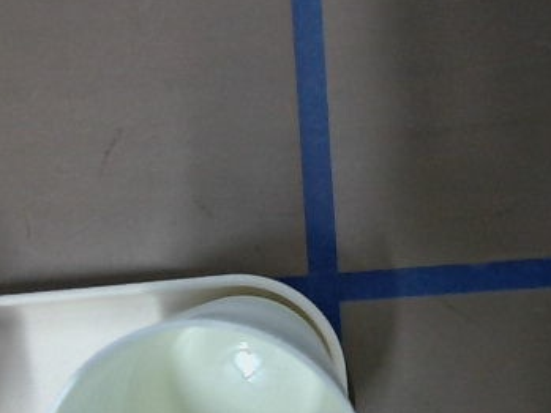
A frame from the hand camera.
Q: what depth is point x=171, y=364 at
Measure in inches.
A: 9.5 inches
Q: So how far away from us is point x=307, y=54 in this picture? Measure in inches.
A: 9.2 inches
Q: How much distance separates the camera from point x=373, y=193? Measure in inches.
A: 9.2 inches
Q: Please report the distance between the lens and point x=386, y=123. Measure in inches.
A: 9.2 inches
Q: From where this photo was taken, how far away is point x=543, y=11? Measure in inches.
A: 8.9 inches
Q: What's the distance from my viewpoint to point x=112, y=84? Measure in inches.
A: 9.4 inches
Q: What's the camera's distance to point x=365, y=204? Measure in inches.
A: 9.3 inches
